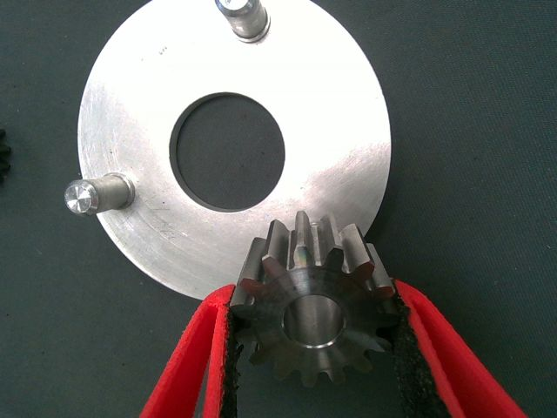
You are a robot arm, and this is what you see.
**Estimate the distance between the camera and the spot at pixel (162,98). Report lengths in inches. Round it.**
5 inches

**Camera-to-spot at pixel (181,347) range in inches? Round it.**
3 inches

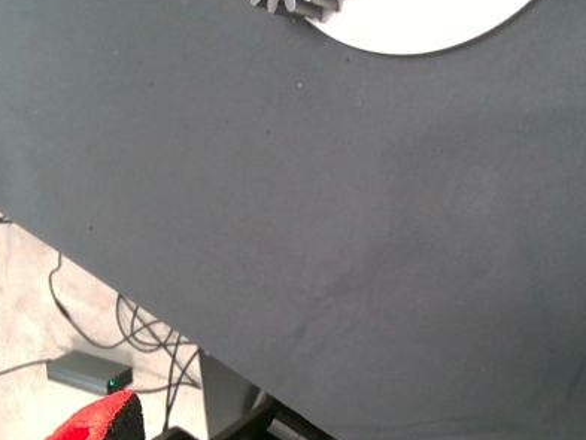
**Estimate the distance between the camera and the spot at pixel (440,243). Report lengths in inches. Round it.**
10 inches

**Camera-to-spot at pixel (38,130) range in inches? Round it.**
13 inches

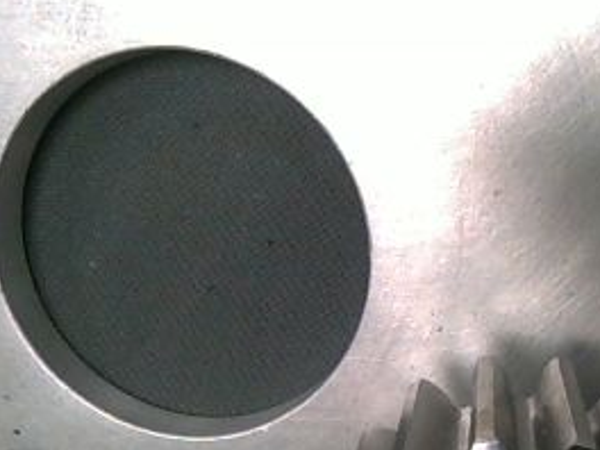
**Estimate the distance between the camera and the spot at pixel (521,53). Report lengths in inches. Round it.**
4 inches

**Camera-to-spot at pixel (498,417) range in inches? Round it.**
3 inches

